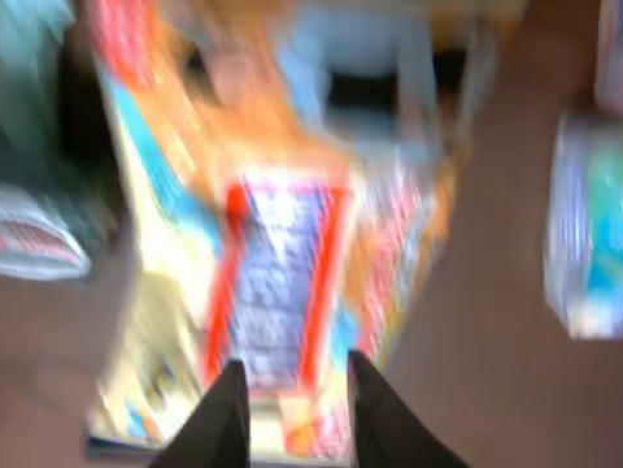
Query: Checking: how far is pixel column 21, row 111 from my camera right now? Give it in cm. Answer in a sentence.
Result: The distance from the camera to pixel column 21, row 111 is 14.4 centimetres.
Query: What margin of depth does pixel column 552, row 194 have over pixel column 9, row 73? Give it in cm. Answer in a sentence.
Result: The additional distance from the camera to pixel column 552, row 194, beyond pixel column 9, row 73, is 2.8 centimetres.
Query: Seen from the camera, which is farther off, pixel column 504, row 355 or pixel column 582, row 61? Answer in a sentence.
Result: From the camera's viewpoint, the farther of pixel column 504, row 355 and pixel column 582, row 61 is pixel column 504, row 355.
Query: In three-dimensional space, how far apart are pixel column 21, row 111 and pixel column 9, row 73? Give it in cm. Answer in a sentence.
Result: The straight-line distance between pixel column 21, row 111 and pixel column 9, row 73 is 1.3 centimetres.
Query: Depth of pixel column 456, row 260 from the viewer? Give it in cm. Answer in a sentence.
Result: Relative to the camera, pixel column 456, row 260 sits at a depth of 18.1 centimetres.
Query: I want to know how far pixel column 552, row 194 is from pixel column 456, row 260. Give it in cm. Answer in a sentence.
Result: The estimated distance from pixel column 456, row 260 to pixel column 552, row 194 is 4.3 centimetres.
